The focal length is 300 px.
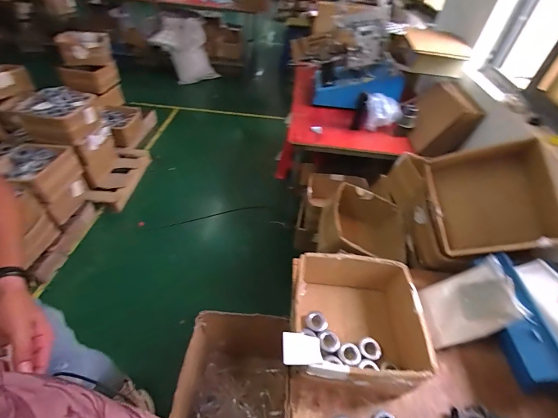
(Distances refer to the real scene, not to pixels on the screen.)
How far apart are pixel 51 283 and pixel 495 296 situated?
1966mm

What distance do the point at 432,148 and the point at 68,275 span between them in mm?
2082

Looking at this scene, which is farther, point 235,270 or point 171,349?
point 235,270

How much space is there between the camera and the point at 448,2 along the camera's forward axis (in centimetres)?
216.2

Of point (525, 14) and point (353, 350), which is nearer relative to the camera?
point (353, 350)

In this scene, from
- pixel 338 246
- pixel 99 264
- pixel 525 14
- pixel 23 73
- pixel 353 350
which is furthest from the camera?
pixel 23 73

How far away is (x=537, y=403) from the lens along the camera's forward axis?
77.9 centimetres

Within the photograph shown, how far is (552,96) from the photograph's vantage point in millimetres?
1192

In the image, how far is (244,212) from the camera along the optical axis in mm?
2121

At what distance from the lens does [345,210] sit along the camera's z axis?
4.585ft

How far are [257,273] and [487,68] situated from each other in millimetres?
1689

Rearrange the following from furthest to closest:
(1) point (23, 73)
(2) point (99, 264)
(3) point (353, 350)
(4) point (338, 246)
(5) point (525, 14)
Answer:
1. (1) point (23, 73)
2. (2) point (99, 264)
3. (5) point (525, 14)
4. (4) point (338, 246)
5. (3) point (353, 350)

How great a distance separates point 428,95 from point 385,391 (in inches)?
59.64

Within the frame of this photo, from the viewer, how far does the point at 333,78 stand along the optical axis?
1943 mm

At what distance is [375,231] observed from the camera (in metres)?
1.409

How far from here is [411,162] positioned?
4.542 ft

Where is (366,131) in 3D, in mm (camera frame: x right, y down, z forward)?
(502, -446, 1707)

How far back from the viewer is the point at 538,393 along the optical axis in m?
0.782

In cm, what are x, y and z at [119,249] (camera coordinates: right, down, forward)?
(-96.8, 24.8, 181.8)

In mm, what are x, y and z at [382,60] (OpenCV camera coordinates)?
(617, -885, 1785)

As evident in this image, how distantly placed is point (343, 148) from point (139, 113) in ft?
6.101

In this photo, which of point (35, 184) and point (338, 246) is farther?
point (35, 184)

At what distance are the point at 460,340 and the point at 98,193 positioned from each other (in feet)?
6.739
